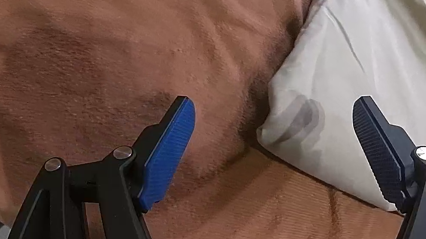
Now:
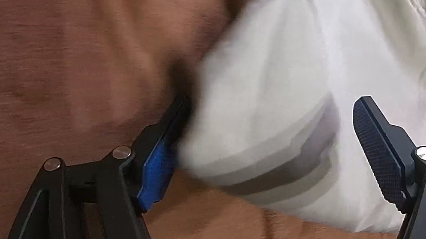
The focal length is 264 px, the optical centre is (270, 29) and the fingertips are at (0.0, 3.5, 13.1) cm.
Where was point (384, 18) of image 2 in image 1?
[412, 31]
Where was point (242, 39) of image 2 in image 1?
[297, 62]
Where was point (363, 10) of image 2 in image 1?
[392, 24]
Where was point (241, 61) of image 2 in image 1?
[297, 77]
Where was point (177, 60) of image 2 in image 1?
[258, 75]
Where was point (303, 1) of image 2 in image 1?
[338, 32]
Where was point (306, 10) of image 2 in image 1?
[342, 39]
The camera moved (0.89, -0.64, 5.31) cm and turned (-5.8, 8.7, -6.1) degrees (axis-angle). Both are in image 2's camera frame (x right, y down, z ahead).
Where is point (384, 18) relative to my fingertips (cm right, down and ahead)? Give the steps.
Match in image 1: (412, 31)
Lens distortion: too large to triangulate
Depth ≈ 23.9 cm
Right of the camera ≈ 11.1 cm
Down from the camera ≈ -1.0 cm
From the fingertips = (right, down, depth) - fingertips = (11.1, -1.0, 23.9) - (0.0, 3.5, 13.1) = (11.1, -4.5, 10.8) cm
Would closing now pinch that exact spot? no
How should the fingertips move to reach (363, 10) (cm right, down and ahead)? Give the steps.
Match in image 1: (392, 24)
Lens distortion: too large to triangulate
Depth ≈ 21.5 cm
Right of the camera ≈ 8.0 cm
Down from the camera ≈ -1.6 cm
From the fingertips = (right, down, depth) - fingertips = (8.0, -1.6, 21.5) - (0.0, 3.5, 13.1) = (8.0, -5.1, 8.4) cm
Would closing now pinch that exact spot? no
